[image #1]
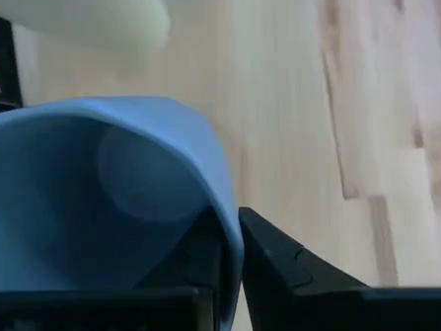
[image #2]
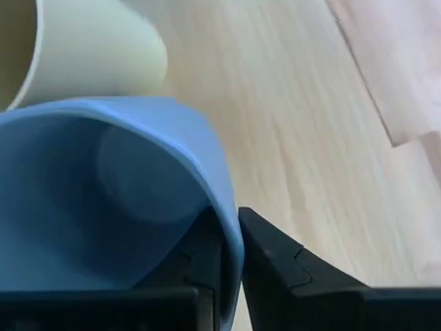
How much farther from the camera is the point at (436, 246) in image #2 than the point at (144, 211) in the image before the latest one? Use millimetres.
180 mm
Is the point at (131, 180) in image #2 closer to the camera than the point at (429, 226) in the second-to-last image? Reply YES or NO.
YES
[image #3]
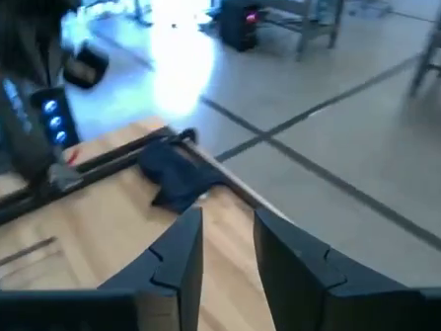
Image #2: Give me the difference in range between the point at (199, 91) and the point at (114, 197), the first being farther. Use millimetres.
58 mm
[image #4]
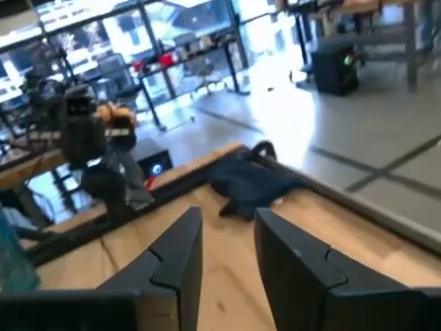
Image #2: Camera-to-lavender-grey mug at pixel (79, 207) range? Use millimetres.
134 mm
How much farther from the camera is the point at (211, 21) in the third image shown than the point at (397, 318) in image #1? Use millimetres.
4598 mm
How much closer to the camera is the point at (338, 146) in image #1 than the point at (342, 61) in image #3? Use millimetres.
3304 mm
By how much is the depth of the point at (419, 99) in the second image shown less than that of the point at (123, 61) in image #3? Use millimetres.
3464 mm
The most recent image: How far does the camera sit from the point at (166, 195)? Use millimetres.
821 mm
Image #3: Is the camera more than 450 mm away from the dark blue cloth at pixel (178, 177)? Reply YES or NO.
YES
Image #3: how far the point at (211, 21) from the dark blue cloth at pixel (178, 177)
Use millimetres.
4371 mm
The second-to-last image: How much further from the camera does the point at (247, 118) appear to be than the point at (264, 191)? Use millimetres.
692 mm
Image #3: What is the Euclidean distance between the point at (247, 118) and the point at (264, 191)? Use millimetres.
898 mm
